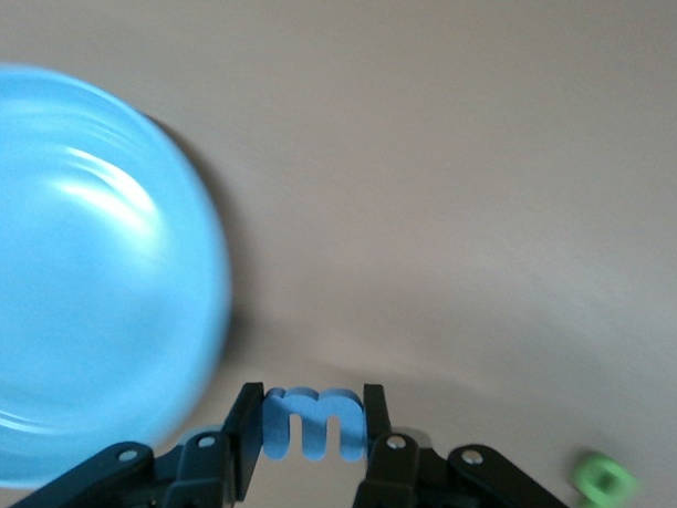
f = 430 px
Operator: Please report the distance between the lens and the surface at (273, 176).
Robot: 22.2 centimetres.
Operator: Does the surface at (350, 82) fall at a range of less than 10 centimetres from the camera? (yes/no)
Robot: no
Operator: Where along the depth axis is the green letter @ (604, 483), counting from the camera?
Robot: It's about 22.4 centimetres away.
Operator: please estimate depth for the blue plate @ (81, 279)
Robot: The depth is 21.6 centimetres.
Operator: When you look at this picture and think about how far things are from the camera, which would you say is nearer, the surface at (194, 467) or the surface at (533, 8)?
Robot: The surface at (194, 467) is closer to the camera.
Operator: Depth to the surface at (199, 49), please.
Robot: Looks like 22.1 centimetres.
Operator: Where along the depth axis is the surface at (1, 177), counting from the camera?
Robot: Depth: 21.5 centimetres.
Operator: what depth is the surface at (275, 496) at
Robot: It's 22.6 centimetres away.
